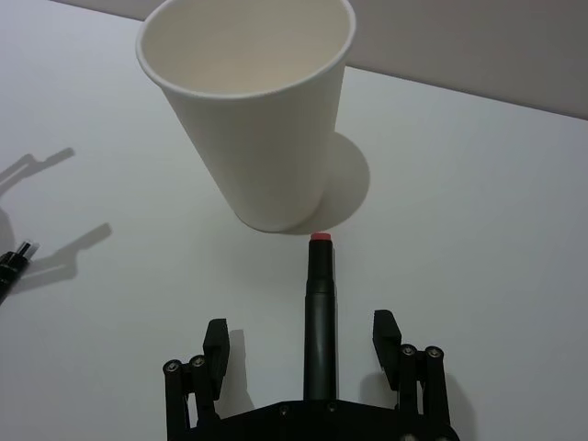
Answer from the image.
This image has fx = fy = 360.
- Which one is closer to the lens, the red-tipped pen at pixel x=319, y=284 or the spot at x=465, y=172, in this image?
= red-tipped pen at pixel x=319, y=284
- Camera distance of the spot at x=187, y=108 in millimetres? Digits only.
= 125
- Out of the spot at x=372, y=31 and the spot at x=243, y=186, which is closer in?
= spot at x=243, y=186
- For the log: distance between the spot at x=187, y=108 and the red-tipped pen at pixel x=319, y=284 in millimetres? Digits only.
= 103
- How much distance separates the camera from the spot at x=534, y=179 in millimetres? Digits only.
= 215
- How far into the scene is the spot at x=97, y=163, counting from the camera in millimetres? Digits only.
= 260
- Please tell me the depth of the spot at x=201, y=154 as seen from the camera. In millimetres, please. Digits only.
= 161
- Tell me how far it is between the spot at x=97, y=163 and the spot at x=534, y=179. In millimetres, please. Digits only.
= 290
